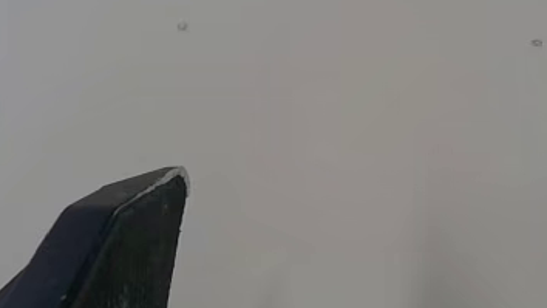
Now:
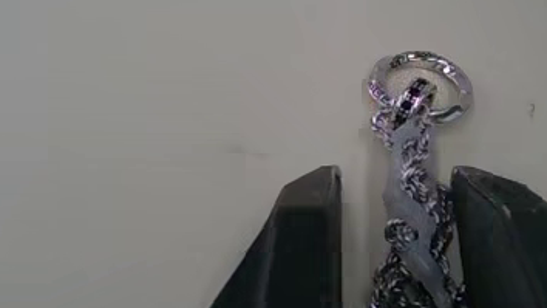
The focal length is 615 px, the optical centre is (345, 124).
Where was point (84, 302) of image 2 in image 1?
out of view
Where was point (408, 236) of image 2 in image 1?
out of view
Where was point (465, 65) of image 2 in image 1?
out of view
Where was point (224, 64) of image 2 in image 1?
out of view
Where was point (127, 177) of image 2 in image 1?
out of view
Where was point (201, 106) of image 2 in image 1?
out of view
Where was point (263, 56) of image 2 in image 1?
out of view
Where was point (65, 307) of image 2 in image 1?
out of view
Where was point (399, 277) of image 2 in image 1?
out of view
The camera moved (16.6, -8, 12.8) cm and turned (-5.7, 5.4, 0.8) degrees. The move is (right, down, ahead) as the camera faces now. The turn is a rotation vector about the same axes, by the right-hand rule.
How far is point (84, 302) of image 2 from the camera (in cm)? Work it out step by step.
Match in image 1: out of view, so can't triangulate
Depth ≈ 9.2 cm
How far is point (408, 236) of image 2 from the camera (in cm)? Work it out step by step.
Match in image 1: out of view, so can't triangulate
Depth ≈ 9.4 cm
